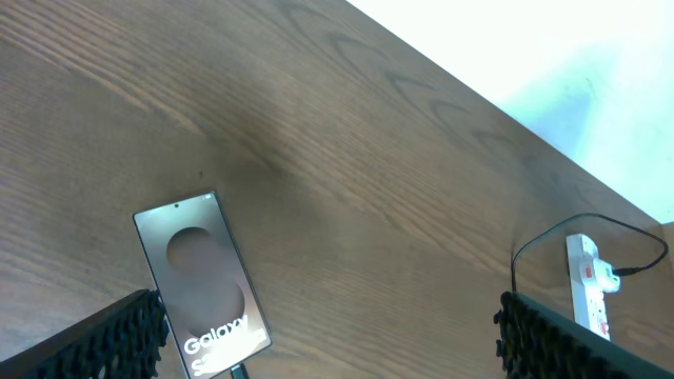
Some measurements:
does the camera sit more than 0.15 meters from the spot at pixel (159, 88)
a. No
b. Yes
b
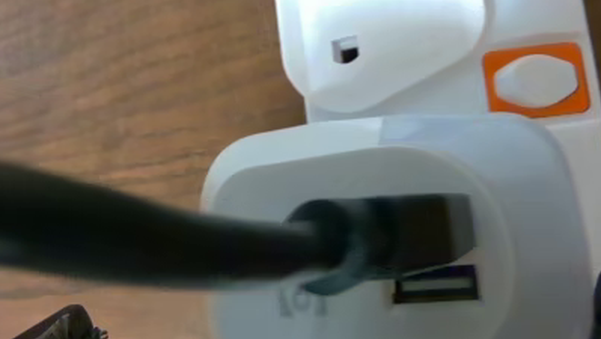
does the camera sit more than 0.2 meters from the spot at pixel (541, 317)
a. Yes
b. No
b
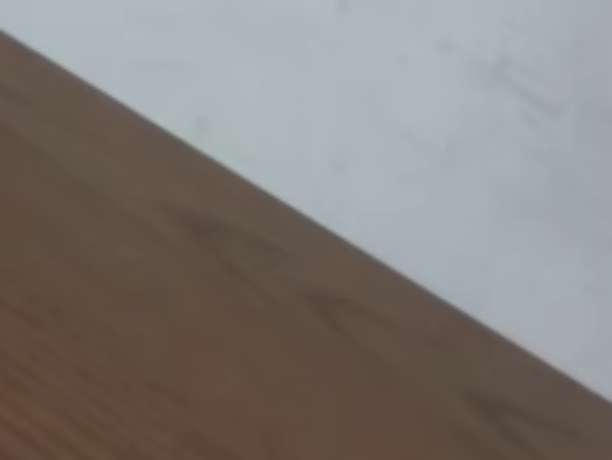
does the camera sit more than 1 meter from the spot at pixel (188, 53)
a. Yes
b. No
b
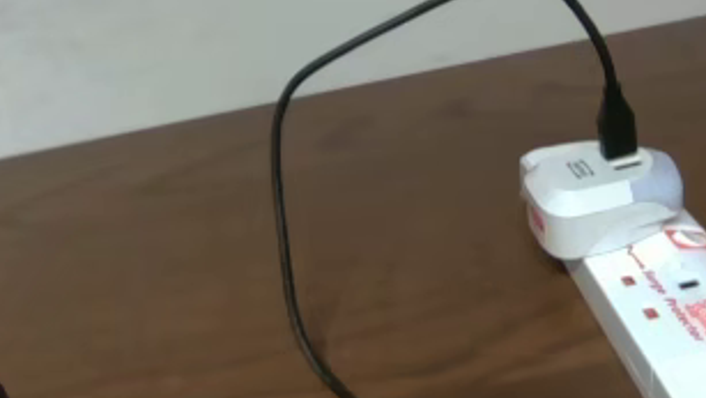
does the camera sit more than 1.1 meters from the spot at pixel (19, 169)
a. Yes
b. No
b
